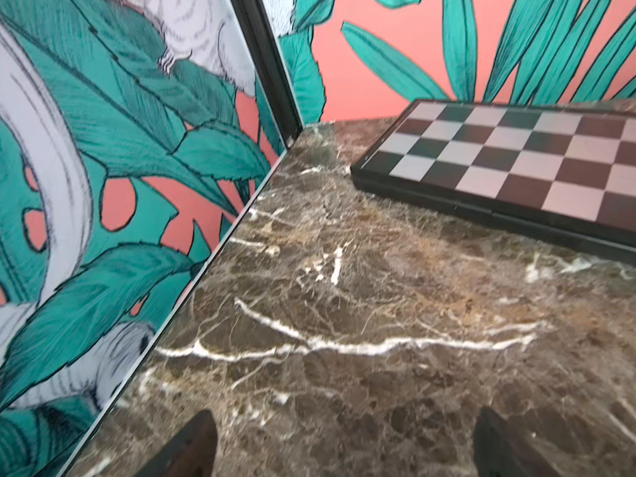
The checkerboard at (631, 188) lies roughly two hundred fifty-two millimetres from the fingertips.
